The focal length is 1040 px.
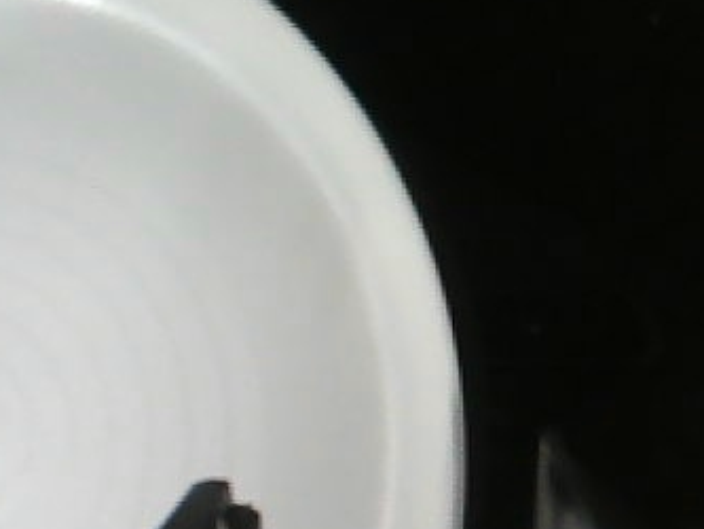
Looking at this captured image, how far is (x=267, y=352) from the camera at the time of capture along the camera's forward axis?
16.9 centimetres

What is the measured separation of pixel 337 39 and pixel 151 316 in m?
0.058

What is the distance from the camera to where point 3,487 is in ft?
0.577

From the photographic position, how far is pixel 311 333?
16.6 centimetres

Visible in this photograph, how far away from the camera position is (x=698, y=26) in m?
0.174

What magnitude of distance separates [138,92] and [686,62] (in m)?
0.092

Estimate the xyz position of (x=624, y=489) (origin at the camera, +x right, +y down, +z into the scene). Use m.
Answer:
(0.044, 0.036, 0.167)

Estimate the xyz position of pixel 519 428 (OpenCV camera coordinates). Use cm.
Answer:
(2.8, 2.7, 17.3)

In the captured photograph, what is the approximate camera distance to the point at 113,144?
0.583 ft

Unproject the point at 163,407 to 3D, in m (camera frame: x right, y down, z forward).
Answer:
(-0.031, 0.024, 0.172)

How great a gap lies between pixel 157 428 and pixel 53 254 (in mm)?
35

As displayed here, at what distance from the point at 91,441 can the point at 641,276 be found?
0.311ft

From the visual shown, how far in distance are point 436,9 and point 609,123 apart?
3.6 centimetres

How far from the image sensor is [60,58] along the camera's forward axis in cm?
18.1

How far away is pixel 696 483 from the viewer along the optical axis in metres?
0.165

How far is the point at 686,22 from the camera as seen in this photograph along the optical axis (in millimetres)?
174

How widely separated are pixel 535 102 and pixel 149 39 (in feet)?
0.217

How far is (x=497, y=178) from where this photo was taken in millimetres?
177
